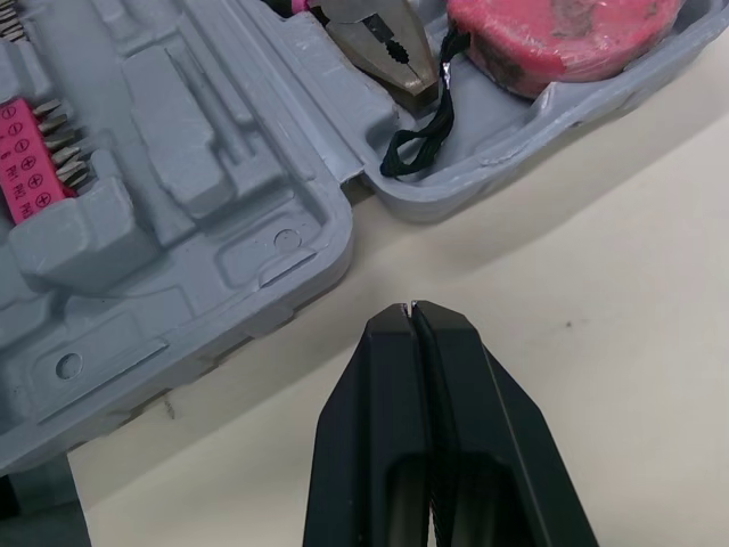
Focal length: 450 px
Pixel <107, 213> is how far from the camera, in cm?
13.0 cm.
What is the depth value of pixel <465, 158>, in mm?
131 mm.
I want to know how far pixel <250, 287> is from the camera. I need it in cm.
11.1 cm.
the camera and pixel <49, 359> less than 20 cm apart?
Yes.
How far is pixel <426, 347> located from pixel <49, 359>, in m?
0.109 m.
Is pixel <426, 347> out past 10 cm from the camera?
No.
